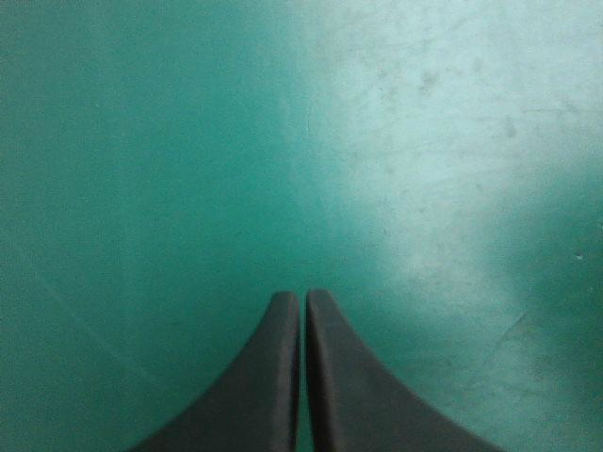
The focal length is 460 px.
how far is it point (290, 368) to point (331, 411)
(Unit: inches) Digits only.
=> 0.7
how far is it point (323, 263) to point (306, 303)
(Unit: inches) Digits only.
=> 2.5
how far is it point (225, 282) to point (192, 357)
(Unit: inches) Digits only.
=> 1.2
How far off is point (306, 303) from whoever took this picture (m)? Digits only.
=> 0.109
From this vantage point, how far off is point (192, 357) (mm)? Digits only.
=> 175
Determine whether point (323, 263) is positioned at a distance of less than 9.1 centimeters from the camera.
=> no
